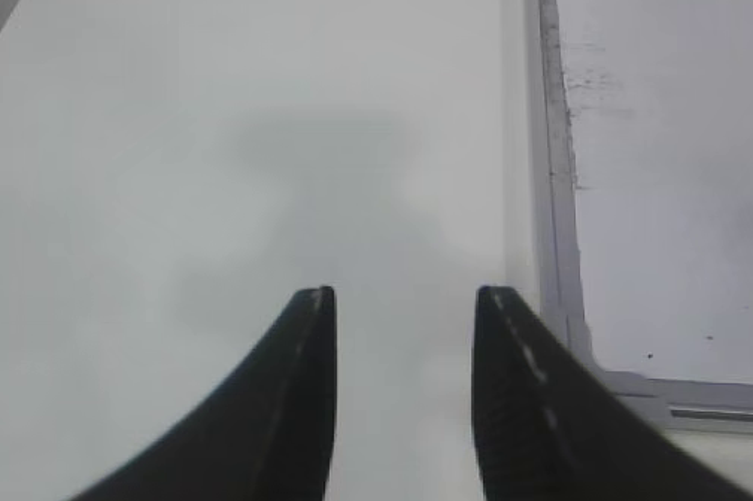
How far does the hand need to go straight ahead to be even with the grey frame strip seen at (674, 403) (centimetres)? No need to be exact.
14cm in the pointing direction.
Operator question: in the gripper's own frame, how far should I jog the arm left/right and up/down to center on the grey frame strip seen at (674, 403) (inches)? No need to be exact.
The gripper should go 4in to the right and 5in down.
